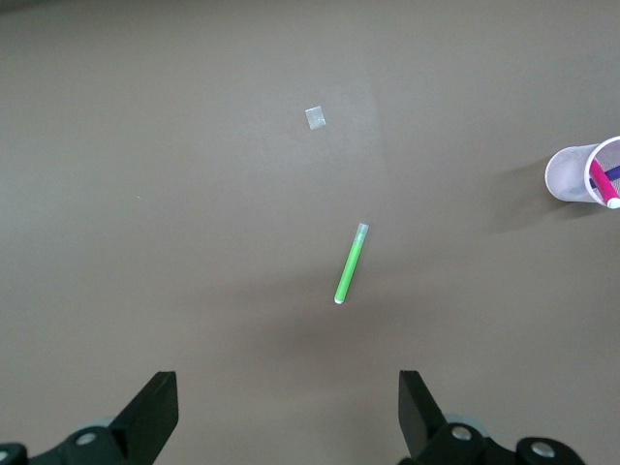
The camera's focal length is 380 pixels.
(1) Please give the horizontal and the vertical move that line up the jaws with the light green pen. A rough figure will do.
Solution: Right: 0.08 metres, up: 0.01 metres
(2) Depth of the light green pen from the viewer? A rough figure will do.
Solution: 0.58 metres
